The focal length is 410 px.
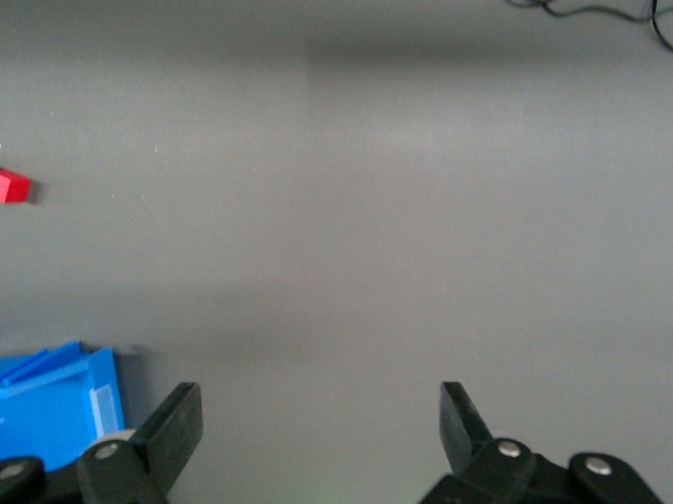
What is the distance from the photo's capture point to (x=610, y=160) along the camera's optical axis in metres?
0.562

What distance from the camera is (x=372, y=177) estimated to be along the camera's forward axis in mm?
568

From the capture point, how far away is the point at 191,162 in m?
0.563

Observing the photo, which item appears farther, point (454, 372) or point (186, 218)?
point (454, 372)

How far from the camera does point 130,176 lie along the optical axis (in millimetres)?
567

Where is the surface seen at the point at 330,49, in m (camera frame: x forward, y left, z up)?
(0.535, 0.011, 0.270)

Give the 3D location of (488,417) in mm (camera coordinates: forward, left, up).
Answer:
(637, -235, -258)

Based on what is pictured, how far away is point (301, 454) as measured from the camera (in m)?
0.651

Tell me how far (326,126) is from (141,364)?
452 mm

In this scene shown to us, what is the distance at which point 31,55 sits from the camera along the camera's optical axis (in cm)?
53.6

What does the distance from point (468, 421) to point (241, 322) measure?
0.525 metres

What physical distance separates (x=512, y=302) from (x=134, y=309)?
0.563 m

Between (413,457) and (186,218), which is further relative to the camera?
(413,457)

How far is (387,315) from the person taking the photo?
1.986 feet

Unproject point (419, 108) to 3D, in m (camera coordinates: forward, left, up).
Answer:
(0.549, -0.108, 0.196)

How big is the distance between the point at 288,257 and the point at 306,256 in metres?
0.026

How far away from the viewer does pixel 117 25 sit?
529 mm

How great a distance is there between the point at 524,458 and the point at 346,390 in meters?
0.554

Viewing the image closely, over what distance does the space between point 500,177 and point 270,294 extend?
14.43 inches

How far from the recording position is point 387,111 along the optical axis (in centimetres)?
55.0

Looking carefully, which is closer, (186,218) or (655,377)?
(186,218)
